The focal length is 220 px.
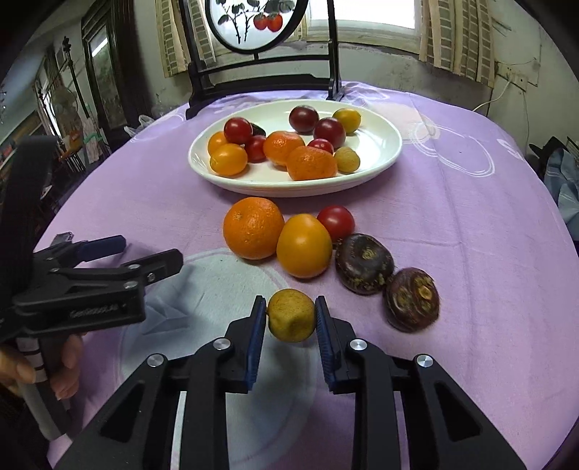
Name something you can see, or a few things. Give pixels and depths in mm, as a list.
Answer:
- small yellow-brown fruit [291, 315]: 110 mm
- white oval plate [384, 145]: 232 mm
- red tomato [337, 221]: 156 mm
- dark wooden stand [261, 85]: 406 mm
- yellow-orange fruit [304, 246]: 133 mm

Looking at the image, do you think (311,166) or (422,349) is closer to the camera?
(422,349)

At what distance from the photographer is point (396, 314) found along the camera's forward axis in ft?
0.375

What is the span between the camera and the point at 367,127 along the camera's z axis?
0.266 meters

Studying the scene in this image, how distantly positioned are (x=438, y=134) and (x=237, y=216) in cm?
33.5

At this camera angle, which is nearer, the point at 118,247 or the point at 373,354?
the point at 373,354

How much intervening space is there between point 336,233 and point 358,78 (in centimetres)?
102.5

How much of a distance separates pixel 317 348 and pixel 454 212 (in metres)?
0.183

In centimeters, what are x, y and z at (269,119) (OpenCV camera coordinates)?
(-3.5, -20.3, 31.3)

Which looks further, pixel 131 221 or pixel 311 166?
pixel 131 221

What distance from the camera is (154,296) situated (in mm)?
156

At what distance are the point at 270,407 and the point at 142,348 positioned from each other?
10.4cm

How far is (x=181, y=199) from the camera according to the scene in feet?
0.749

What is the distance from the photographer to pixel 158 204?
22.8cm

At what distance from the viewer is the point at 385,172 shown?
8.74 inches

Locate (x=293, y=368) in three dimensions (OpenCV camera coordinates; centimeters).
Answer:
(0.2, 7.3, 11.9)

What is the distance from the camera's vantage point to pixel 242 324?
9.4 centimetres

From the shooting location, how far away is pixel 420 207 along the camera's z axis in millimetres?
186
